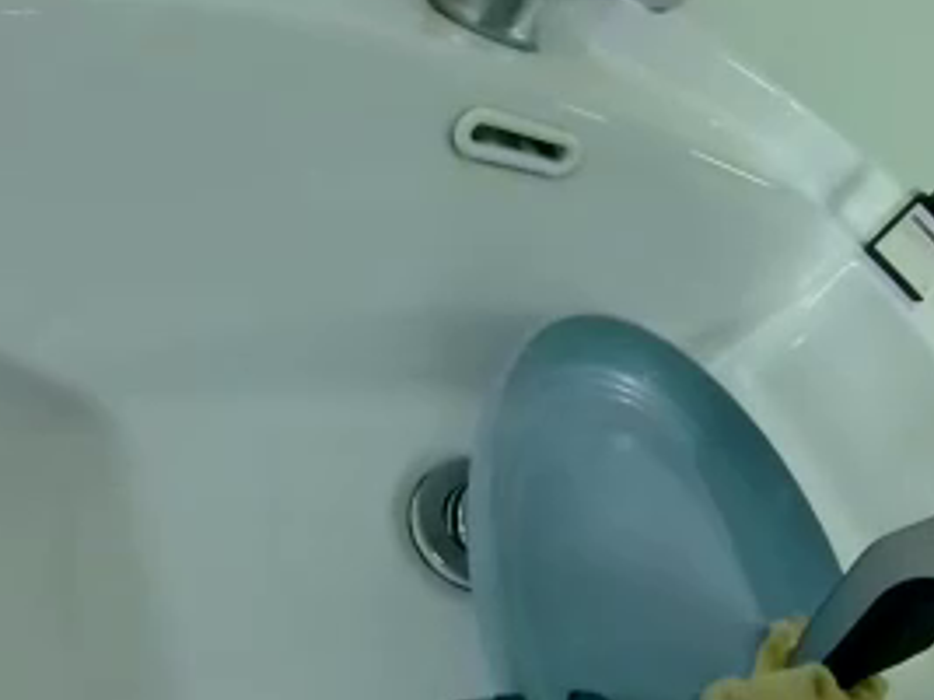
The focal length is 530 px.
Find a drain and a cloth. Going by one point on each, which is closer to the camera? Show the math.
Drain: at (442, 519), depth ≈ 22.2 cm
Cloth: at (785, 694), depth ≈ 16.6 cm
Depths: 16.6 < 22.2
Answer: cloth
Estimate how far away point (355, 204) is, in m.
0.171
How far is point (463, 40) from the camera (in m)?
0.165
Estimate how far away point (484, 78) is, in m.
0.159
